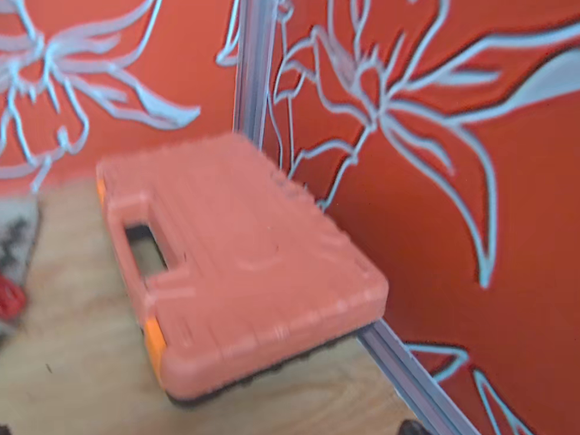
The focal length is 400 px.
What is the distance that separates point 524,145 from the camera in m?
0.296

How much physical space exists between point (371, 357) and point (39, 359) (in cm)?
27.5

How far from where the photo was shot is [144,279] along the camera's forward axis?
0.978 ft

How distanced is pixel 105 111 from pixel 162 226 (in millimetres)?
252

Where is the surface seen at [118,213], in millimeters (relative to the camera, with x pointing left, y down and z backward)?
(166, -4, -357)

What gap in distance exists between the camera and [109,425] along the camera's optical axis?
10.33 inches

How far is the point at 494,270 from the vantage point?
0.328 meters

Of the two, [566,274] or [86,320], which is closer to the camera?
[566,274]

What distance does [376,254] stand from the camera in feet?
1.397

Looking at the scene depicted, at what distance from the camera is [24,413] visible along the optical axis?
0.255 m

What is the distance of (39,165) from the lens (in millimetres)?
486

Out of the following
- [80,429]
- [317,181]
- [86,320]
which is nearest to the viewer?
[80,429]

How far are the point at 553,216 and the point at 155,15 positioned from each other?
1.485 ft

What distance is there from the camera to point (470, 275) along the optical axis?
345 millimetres

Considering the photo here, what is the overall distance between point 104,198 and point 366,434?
0.978 ft

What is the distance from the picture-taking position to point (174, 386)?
25.7 cm

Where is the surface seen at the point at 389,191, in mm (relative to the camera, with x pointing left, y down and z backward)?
(-86, -22, -395)

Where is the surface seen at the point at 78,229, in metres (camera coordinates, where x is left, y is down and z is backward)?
(0.237, 0.013, -0.405)

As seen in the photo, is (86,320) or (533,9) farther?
(86,320)

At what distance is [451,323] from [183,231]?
23.9 centimetres

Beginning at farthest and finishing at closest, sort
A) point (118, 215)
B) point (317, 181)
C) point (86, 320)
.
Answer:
point (317, 181) > point (118, 215) > point (86, 320)

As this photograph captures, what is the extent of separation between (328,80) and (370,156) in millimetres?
92

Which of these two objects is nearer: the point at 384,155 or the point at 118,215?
the point at 118,215
